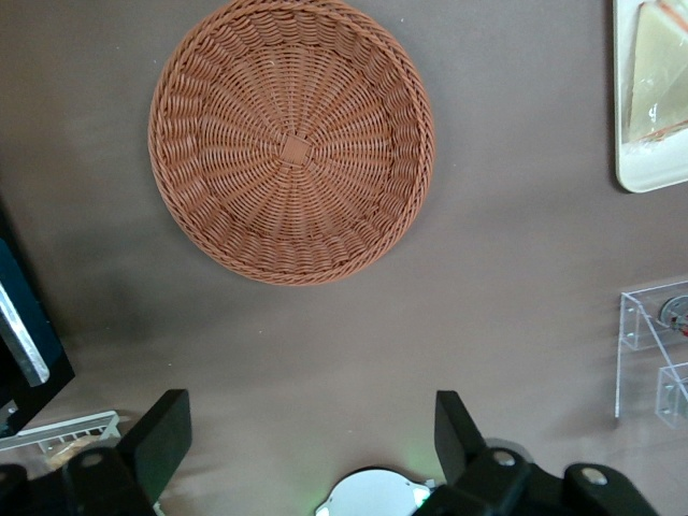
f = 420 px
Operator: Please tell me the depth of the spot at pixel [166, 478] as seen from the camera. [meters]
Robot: 0.130 m.
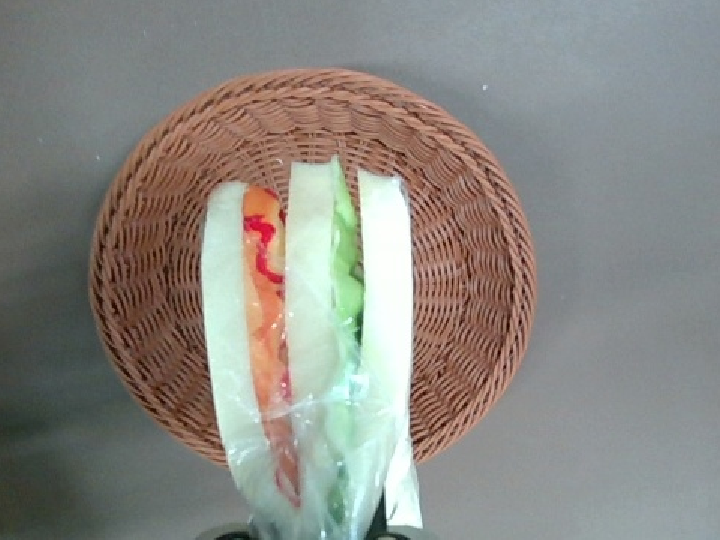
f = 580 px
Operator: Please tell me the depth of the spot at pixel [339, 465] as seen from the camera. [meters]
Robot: 0.121 m.
